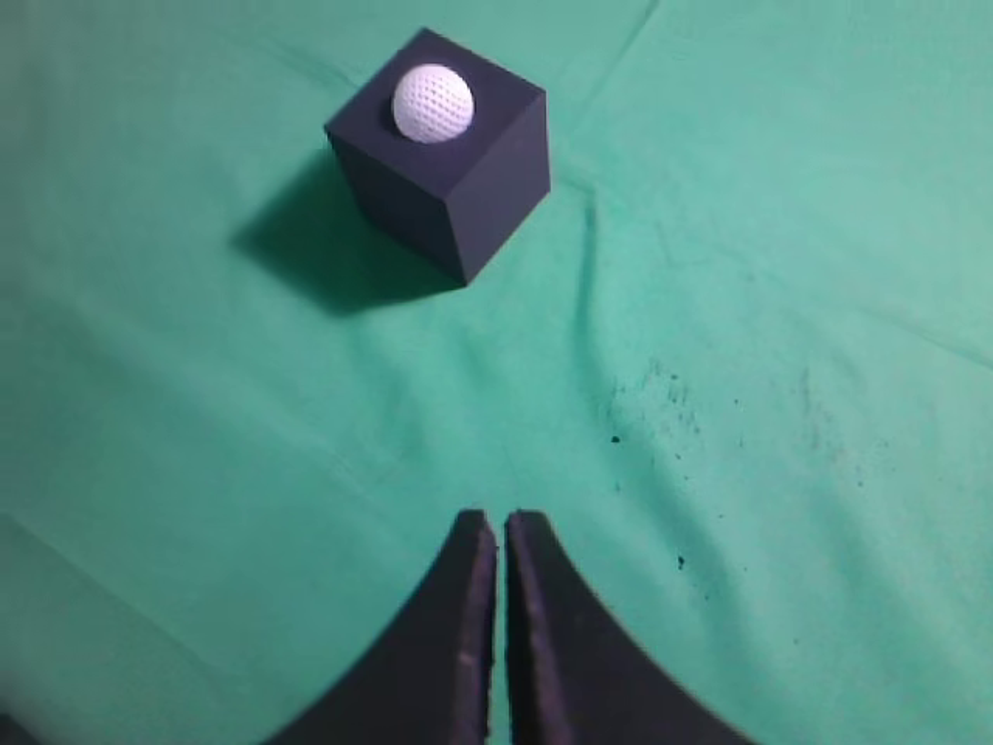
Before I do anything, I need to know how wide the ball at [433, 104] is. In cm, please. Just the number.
4.0
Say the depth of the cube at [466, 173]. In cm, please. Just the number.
36.0
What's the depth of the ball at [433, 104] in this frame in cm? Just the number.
36.4
